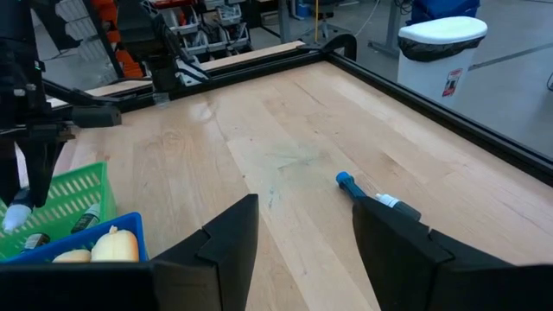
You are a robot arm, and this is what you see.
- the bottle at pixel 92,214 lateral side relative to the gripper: left
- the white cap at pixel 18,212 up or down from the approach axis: down
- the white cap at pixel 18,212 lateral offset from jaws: 25 centimetres left
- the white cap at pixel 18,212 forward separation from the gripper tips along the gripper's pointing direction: 13 centimetres
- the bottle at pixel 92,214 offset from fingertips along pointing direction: 18 centimetres
